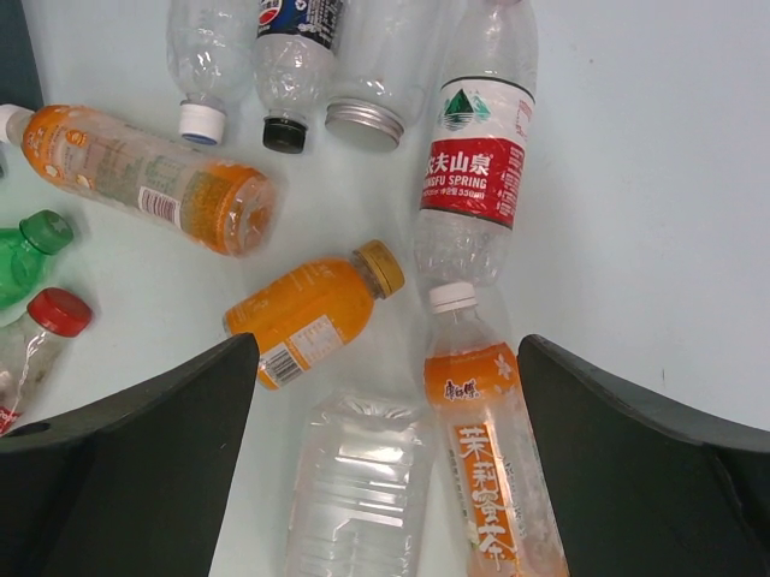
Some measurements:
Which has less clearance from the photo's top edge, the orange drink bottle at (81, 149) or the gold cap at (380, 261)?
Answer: The orange drink bottle
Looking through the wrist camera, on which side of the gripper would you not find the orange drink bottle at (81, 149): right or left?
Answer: Right
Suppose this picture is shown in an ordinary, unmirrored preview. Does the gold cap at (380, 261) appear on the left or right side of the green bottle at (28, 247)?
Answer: Right
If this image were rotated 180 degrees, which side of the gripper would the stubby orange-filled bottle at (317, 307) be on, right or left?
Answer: Right
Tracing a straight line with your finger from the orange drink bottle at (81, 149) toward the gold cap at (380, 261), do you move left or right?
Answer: Right
